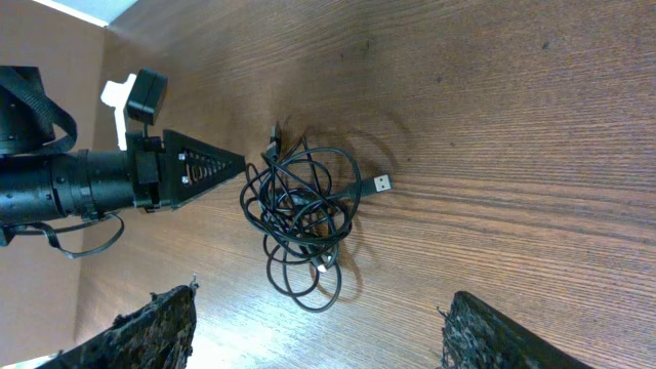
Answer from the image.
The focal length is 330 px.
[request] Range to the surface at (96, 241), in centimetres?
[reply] 76.7 cm.
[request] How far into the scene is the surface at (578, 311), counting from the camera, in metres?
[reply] 0.198 m.
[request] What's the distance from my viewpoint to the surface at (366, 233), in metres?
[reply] 0.298 m.
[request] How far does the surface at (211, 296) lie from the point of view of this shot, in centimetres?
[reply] 44.5 cm.
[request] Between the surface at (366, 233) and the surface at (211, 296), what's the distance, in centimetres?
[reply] 26.3 cm.
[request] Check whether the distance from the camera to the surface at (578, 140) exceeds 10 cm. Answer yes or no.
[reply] Yes.
